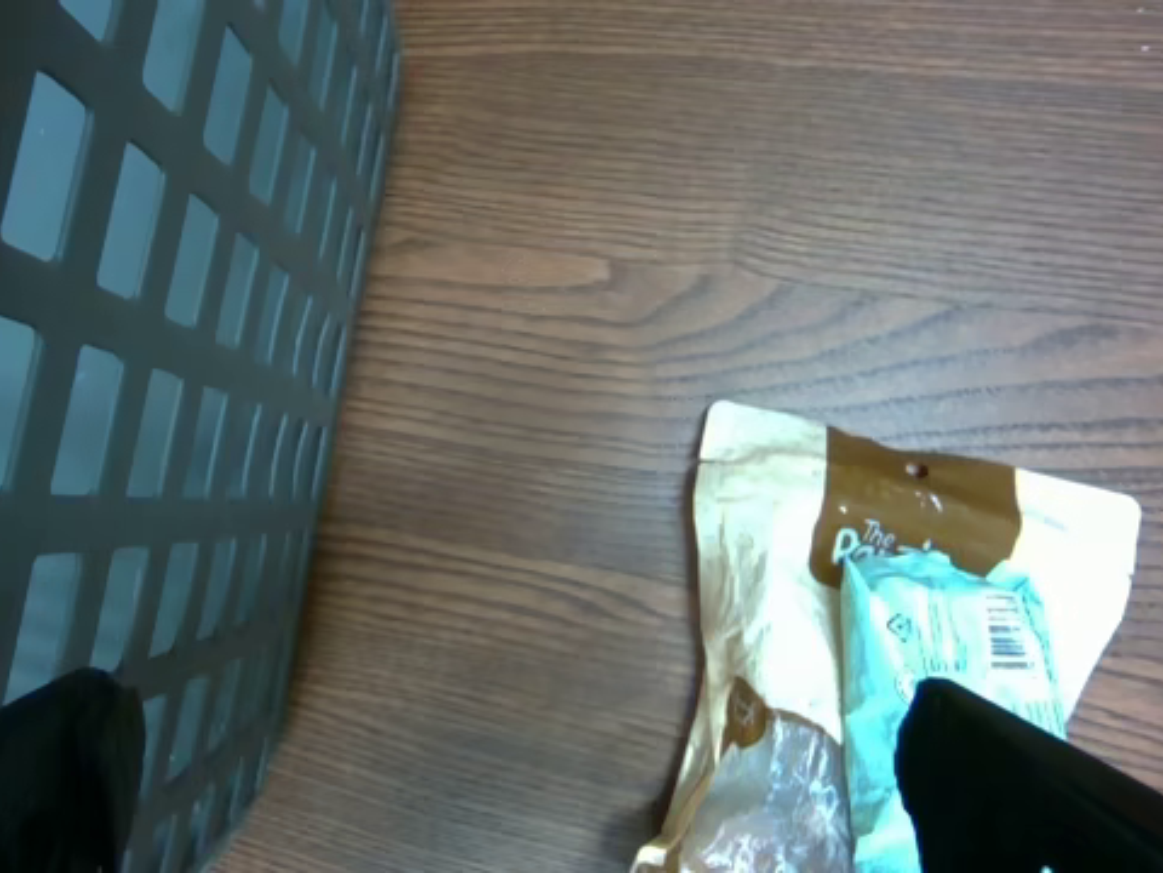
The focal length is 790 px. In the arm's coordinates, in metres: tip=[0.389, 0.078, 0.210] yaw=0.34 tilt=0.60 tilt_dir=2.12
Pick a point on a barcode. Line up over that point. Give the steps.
Barcode: pixel (1004, 619)
Going straight down, the gripper lands at: (578, 594)
Offset right in the picture ≈ 0.139 m
Offset up in the picture ≈ -0.005 m
Picture right, in the arm's axes = (cos(yaw), sin(yaw)) = (cos(0.34), sin(0.34)) = (0.943, 0.333)
Picture up, in the arm's axes = (-sin(yaw), cos(yaw)) = (-0.333, 0.943)
Move = offset right · picture right + offset up · picture up = 0.139 · (0.943, 0.333) + (-0.005) · (-0.333, 0.943) = (0.133, 0.042) m
Goal = tip + move = (0.389, 0.078) + (0.133, 0.042) = (0.522, 0.120) m
Distance to move = √(0.133² + 0.042²) = 0.139 m
Lined up to begin with (within 0.02 m)? 0.139 ≥ 0.02, so no
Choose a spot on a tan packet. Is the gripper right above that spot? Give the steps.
Tan packet: pixel (810, 495)
Going straight down, the gripper lands at: (578, 594)
Offset right in the picture ≈ 0.082 m
Offset up in the picture ≈ 0.037 m
Picture right, in the arm's axes = (cos(yaw), sin(yaw)) = (cos(0.34), sin(0.34)) = (0.943, 0.333)
Picture up, in the arm's axes = (-sin(yaw), cos(yaw)) = (-0.333, 0.943)
Move = offset right · picture right + offset up · picture up = 0.082 · (0.943, 0.333) + 0.037 · (-0.333, 0.943) = (0.065, 0.062) m
Goal = tip + move = (0.389, 0.078) + (0.065, 0.062) = (0.454, 0.140) m
Distance to move = √(0.065² + 0.062²) = 0.090 m
Lined up (within 0.02 m)? 0.090 ≥ 0.02, so no
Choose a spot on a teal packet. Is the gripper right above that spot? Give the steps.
Teal packet: pixel (941, 622)
Going straight down, the gripper lands at: (578, 594)
Offset right in the picture ≈ 0.116 m
Offset up in the picture ≈ -0.004 m
Picture right, in the arm's axes = (cos(yaw), sin(yaw)) = (cos(0.34), sin(0.34)) = (0.943, 0.333)
Picture up, in the arm's axes = (-sin(yaw), cos(yaw)) = (-0.333, 0.943)
Move = offset right · picture right + offset up · picture up = 0.116 · (0.943, 0.333) + (-0.004) · (-0.333, 0.943) = (0.111, 0.035) m
Goal = tip + move = (0.389, 0.078) + (0.111, 0.035) = (0.500, 0.113) m
Distance to move = √(0.111² + 0.035²) = 0.116 m
Lined up (within 0.02 m)? 0.116 ≥ 0.02, so no
